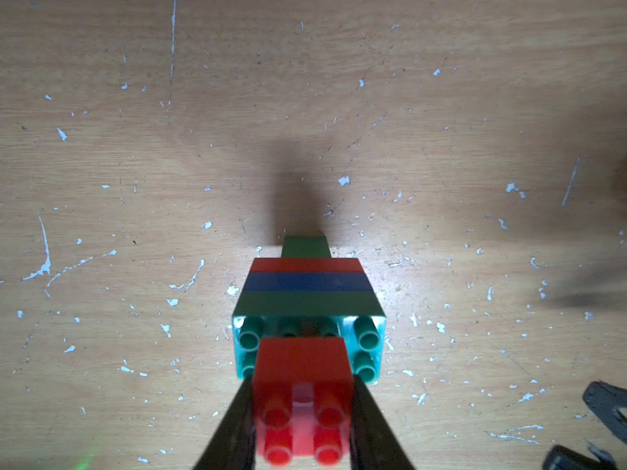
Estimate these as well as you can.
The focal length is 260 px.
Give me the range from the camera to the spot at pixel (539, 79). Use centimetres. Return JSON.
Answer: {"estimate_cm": 17.6}
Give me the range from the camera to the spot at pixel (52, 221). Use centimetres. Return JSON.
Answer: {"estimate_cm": 17.8}
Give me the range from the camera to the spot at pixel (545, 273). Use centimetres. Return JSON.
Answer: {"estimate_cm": 22.2}
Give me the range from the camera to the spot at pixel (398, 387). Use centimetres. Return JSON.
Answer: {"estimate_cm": 25.0}
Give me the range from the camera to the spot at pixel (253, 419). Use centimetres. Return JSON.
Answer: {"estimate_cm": 7.5}
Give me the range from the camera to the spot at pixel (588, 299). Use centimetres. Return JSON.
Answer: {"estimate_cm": 23.3}
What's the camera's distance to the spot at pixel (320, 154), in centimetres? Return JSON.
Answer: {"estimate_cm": 17.9}
